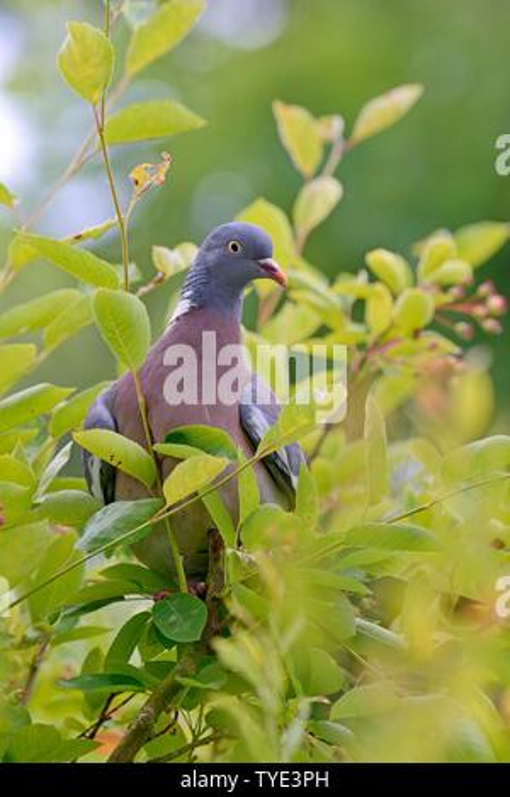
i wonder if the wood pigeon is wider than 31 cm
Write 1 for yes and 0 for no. 0
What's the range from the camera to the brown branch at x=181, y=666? 135 cm
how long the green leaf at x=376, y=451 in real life 7 cm
